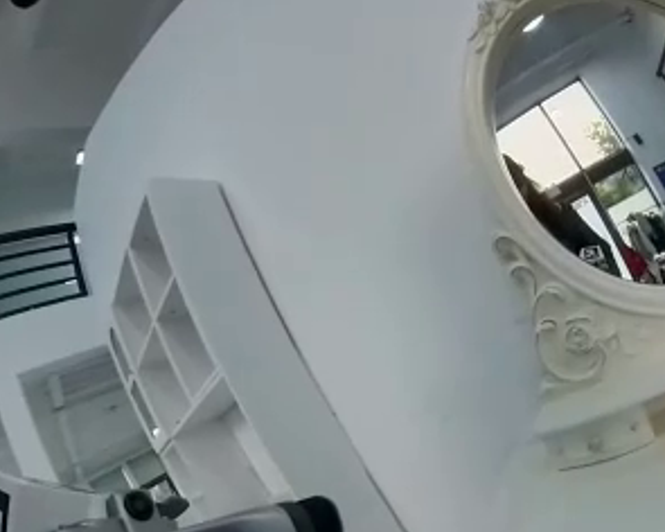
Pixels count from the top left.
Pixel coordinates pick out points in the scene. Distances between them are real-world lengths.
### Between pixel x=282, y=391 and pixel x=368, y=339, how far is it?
11.7 in

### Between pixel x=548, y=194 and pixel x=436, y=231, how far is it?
9.0 in

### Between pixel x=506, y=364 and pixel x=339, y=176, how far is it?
22.8 in

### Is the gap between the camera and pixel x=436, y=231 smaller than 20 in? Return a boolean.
false

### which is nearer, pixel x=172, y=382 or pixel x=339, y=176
pixel x=339, y=176

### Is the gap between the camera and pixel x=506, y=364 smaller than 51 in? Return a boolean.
true

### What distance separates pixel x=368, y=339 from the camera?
33.1 in

